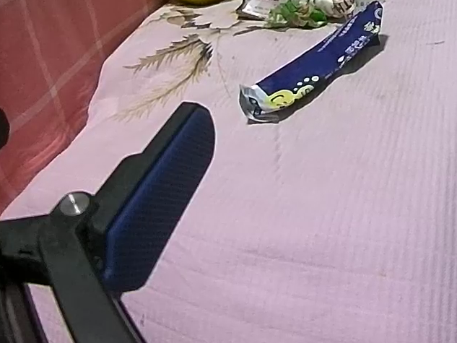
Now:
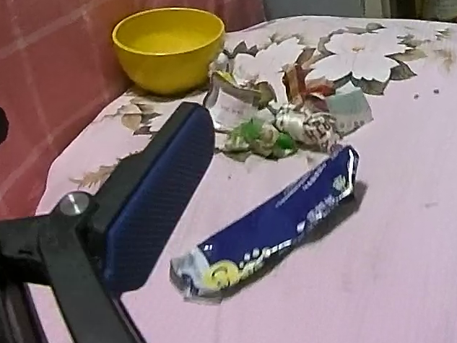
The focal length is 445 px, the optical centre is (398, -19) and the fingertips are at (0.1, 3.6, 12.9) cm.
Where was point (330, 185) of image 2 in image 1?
[361, 30]
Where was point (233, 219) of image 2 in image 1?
[282, 65]
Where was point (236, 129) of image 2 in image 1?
[275, 9]
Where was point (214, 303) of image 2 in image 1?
[274, 122]
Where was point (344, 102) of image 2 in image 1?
out of view
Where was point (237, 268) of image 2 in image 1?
[292, 92]
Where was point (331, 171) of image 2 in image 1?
[361, 21]
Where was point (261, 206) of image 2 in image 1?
[305, 53]
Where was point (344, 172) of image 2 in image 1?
[371, 19]
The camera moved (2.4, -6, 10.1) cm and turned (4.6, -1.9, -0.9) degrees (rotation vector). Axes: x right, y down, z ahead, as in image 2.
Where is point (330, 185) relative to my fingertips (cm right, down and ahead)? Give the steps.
Same point in image 1: (361, 30)
Lens distortion: too large to triangulate
Estimated depth ≈ 25.6 cm
Right of the camera ≈ -4.3 cm
Down from the camera ≈ 12.8 cm
Offset = (right, down, depth) - fingertips = (-4.3, 12.8, 25.6) - (0.1, 3.6, 12.9) = (-4.4, 9.2, 12.7) cm
Would the fingertips close on that exact spot? no
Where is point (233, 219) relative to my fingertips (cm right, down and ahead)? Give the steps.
Same point in image 1: (282, 65)
Lens distortion: too large to triangulate
Estimated depth ≈ 24.8 cm
Right of the camera ≈ -10.9 cm
Down from the camera ≈ 15.7 cm
Offset = (right, down, depth) - fingertips = (-10.9, 15.7, 24.8) - (0.1, 3.6, 12.9) = (-11.0, 12.1, 11.9) cm
Would the fingertips close on that exact spot? no
